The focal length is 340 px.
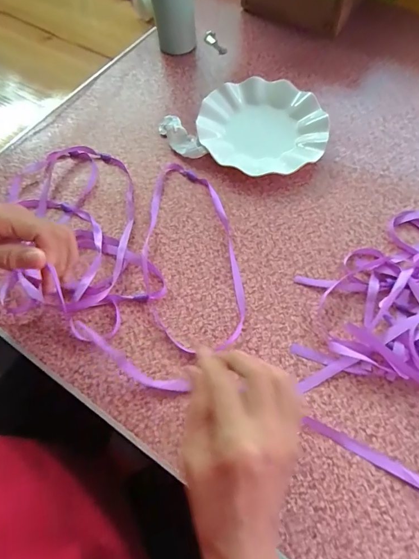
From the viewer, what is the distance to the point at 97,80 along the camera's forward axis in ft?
1.711

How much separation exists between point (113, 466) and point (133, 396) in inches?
9.03

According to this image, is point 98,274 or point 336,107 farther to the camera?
point 336,107

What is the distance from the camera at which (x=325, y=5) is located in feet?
1.559

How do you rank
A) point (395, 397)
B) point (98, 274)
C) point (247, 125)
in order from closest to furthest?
point (395, 397)
point (98, 274)
point (247, 125)

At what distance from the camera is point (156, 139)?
47.9cm

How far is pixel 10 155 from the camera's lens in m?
0.484

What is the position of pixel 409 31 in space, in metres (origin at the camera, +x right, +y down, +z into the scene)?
(0.351, -0.436, 0.526)

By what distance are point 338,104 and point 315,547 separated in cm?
53.2

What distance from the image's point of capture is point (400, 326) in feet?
1.181

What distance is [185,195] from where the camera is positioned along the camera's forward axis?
0.444 m

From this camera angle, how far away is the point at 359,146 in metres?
0.455

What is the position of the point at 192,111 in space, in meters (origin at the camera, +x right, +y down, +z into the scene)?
(-0.026, -0.263, 0.497)

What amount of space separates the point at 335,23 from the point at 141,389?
2.018ft

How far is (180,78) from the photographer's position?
0.515 metres

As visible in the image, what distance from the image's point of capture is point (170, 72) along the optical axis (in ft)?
1.710

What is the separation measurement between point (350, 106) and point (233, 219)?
0.274 meters

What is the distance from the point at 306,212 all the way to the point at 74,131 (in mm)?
361

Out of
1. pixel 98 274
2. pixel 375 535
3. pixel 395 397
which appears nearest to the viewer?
pixel 375 535

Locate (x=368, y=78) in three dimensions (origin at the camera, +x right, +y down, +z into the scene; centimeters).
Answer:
(26.1, -33.1, 50.5)

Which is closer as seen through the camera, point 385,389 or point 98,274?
point 385,389

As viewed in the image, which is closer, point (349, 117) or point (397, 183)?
point (397, 183)

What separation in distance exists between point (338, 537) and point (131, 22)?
82.8 centimetres
